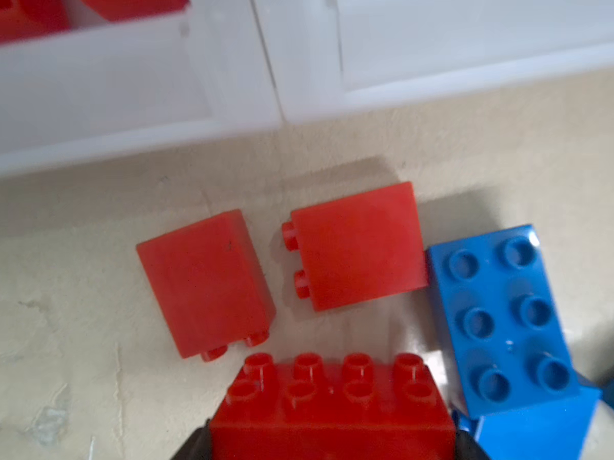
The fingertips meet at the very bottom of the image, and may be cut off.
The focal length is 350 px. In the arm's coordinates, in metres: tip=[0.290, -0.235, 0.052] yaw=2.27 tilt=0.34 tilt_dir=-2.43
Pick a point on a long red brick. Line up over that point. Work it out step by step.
Long red brick: pixel (332, 436)
Spot straight below the gripper: (333, 454)
Gap right in the image ≈ 0.000 m
Gap up in the image ≈ 0.011 m
Image right, in the arm's axes = (cos(yaw), sin(yaw)) = (cos(2.27), sin(2.27)) = (-0.644, 0.765)
Image up, in the arm's axes = (-sin(yaw), cos(yaw)) = (-0.765, -0.644)
Move = gap right * image right + gap up * image up = 0.000 * (-0.644, 0.765) + 0.011 * (-0.765, -0.644) = (-0.008, -0.007) m
New position = tip + move = (0.290, -0.235) + (-0.008, -0.007) = (0.282, -0.242) m
Length of the move = sqrt((-0.008)^2 + (-0.007)^2) = 0.011 m
Lined up already (within 0.02 m)? 0.011 < 0.02, so yes
